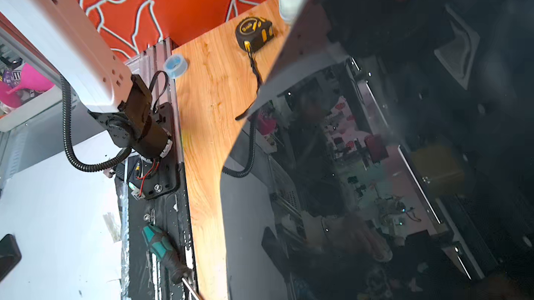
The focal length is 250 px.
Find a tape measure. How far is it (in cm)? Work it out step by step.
Position in the image: (255, 30)
Endpoints: (242, 19), (264, 44)
Apparent size = sqrt((264 - 242)**2 + (44 - 19)**2) = 33 px
Actual size ~ 6.5 cm
Depth = focal length * actual size / apparent size = 250 * 6.5 / 33 = 49.2 cm
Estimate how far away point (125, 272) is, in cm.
41.6
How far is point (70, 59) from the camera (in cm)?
29.3
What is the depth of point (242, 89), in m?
0.485
